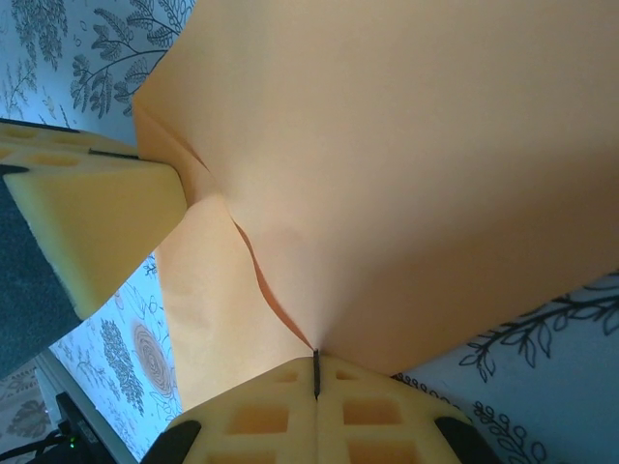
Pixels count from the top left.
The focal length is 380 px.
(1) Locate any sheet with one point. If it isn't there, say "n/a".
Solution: (416, 164)
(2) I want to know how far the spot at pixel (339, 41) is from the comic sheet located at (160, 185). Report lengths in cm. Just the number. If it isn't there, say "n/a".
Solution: n/a
